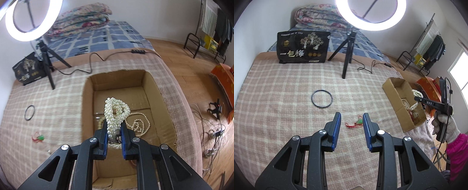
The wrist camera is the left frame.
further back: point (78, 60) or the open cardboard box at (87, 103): Point (78, 60).
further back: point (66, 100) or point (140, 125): Point (66, 100).
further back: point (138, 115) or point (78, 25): Point (78, 25).
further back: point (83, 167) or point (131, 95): Point (131, 95).
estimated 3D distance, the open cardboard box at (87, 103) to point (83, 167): 17.8 centimeters.
